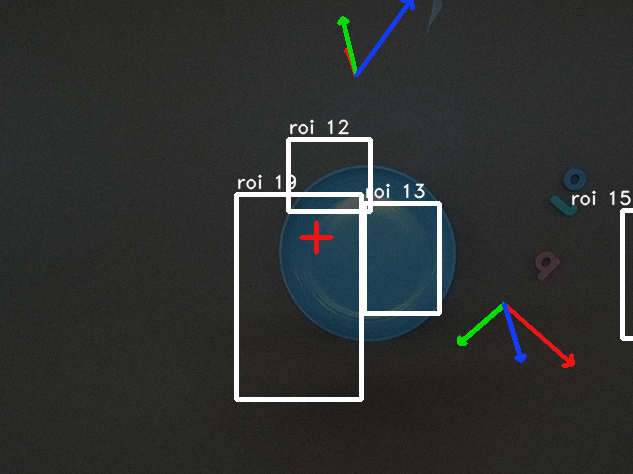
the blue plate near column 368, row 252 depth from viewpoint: 59.8 centimetres.
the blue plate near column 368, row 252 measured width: 19.9 centimetres.
